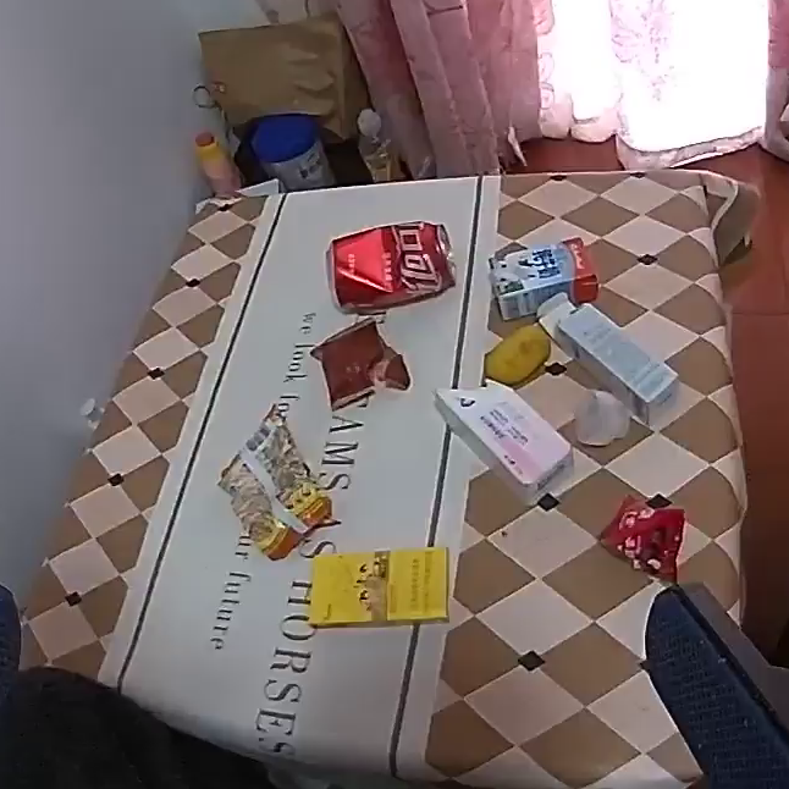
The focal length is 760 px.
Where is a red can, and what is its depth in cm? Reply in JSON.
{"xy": [387, 265], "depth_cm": 63.7}
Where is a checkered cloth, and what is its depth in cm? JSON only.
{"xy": [551, 717], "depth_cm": 41.8}
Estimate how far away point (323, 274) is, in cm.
71.7
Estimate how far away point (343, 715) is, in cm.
46.0
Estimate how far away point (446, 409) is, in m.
0.560
